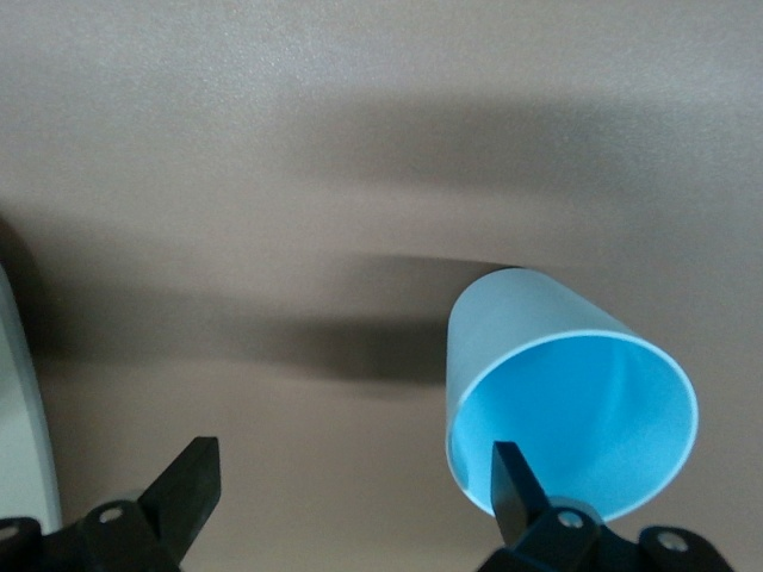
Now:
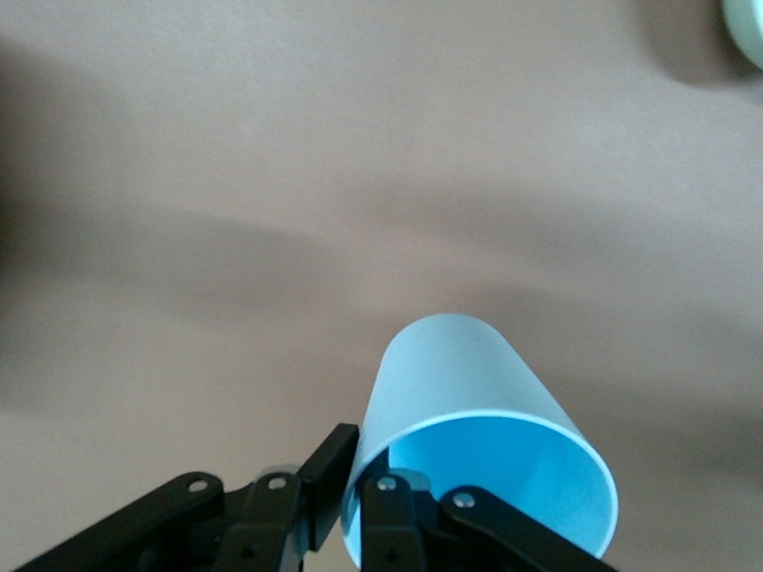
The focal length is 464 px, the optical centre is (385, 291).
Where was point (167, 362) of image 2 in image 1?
[311, 555]
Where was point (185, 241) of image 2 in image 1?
[320, 422]
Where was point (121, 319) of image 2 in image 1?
[249, 518]
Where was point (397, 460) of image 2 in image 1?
moved
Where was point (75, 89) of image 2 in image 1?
[154, 263]
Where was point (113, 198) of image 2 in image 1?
[221, 385]
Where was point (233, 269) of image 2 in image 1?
[386, 446]
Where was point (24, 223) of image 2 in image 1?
[115, 429]
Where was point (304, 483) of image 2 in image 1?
on the gripper
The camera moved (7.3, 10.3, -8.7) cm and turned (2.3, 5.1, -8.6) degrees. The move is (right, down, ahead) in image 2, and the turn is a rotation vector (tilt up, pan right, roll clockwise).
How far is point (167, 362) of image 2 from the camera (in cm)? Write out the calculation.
Match in image 1: (311, 555)
Lens distortion: small
Without the rotation = (311, 555) rotated by (-2.3, -5.1, 8.6) degrees = (223, 569)
Disparity in y = 569 - 362 = 207 px
Pixels from centre = 569 - 291 = 278 px
Depth = (focal length × move down - pixels from centre × move ahead) / disparity = (464 × 10.3 - 278 × (-8.7)) / 207 = (4779.2 - (-2418.6)) / 207 = 7197.8 / 207 = 34.8 cm
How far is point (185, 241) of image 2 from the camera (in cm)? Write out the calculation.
Match in image 1: (320, 422)
Lens distortion: small
Without the rotation = (320, 422) rotated by (-2.3, -5.1, 8.6) degrees = (255, 430)
Disparity in y = 430 - 241 = 189 px
Pixels from centre = 430 - 291 = 139 px
Depth = (focal length × move down - pixels from centre × move ahead) / disparity = (464 × 10.3 - 139 × (-8.7)) / 189 = (4779.2 - (-1209.3)) / 189 = 5988.5 / 189 = 31.7 cm
